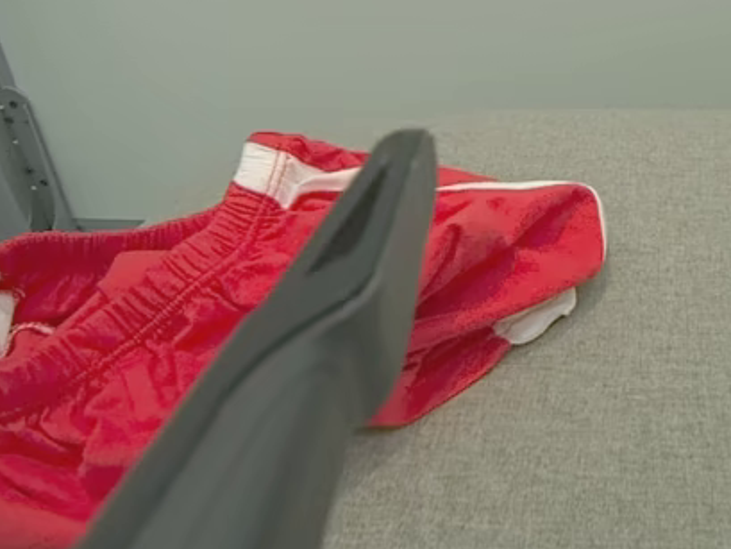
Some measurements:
depth to the surface at x=676, y=186 - 37.8 cm
d(the surface at x=327, y=36, the surface at x=326, y=444) - 77.8 cm
the surface at x=376, y=287 ↔ the surface at x=676, y=186 distance - 32.5 cm
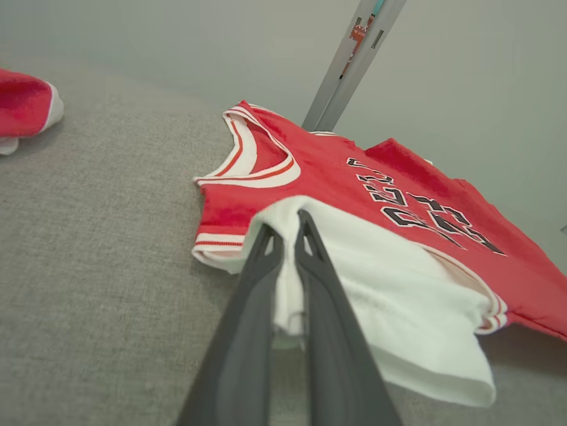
depth to the pale metal post at x=347, y=65 - 59.2 cm
d(the surface at x=482, y=85, the pale metal post at x=347, y=65) - 32.0 cm
the surface at x=479, y=67 ↔ the surface at x=502, y=199 distance - 45.4 cm
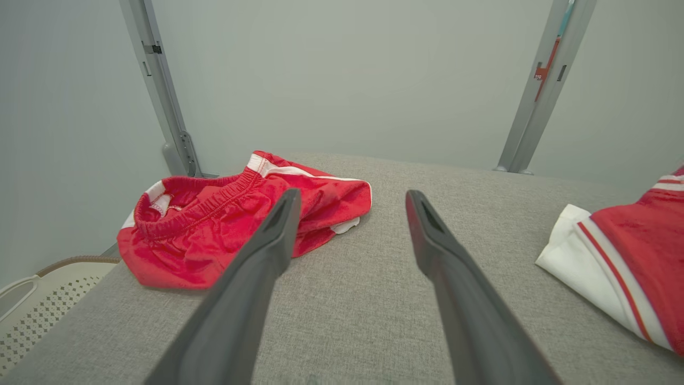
depth to the surface at x=432, y=80 - 61.9 cm
d(the surface at x=387, y=64, the surface at x=350, y=123) - 17.5 cm
the surface at x=359, y=55 ↔ the surface at x=507, y=151 distance - 44.9 cm
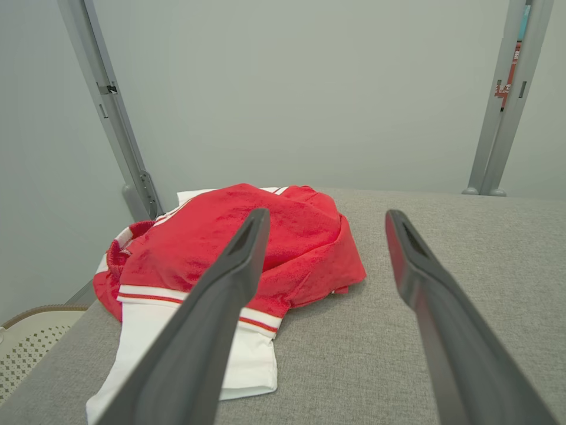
depth to the garment at x=292, y=248 - 26.1 cm
d(the garment at x=292, y=248, the surface at x=186, y=310) - 19.3 cm
the surface at x=293, y=133 ↔ the surface at x=203, y=23 distance - 32.9 cm
